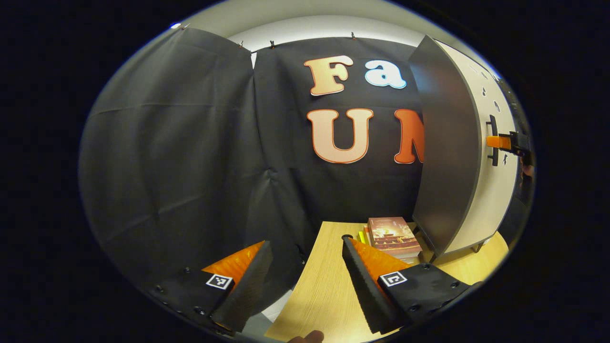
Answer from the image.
### Between the surface at (306, 220) and the surface at (238, 155), what's closest to the camera? Tell me briefly.
Should be the surface at (238, 155).

### Is the separation between the surface at (329, 220) and the camera under 190 centimeters?
Yes

### Quick sanity check: the surface at (389, 210) more than 100 centimeters out from the camera?
No

### What's the depth of the surface at (290, 268) in this frame? I need it in centimeters. Answer in a sentence.
I'd say 92.3 centimeters.

### What's the depth to the surface at (261, 228)? I need it in centimeters. Tell me briefly.
Approximately 76.7 centimeters.

